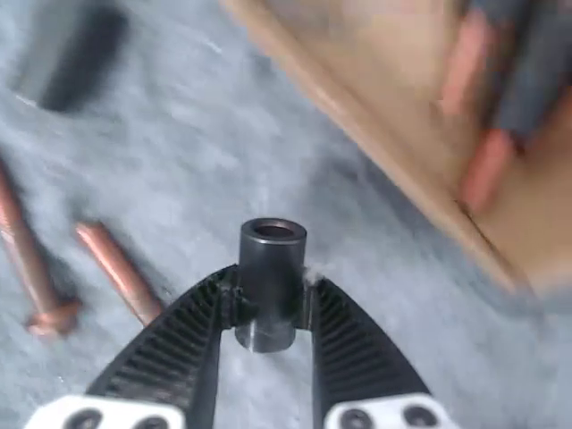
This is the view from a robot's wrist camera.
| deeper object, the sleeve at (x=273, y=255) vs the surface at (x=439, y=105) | the surface at (x=439, y=105) |
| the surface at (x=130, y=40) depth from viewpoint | 124 millimeters |
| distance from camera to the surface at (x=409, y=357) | 168 millimeters |
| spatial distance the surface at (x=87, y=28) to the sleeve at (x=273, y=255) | 81 millimeters |
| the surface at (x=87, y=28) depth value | 111 millimeters |
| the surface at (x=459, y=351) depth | 166 millimeters |
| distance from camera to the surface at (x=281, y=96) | 130 millimeters |
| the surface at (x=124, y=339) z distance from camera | 166 millimeters |
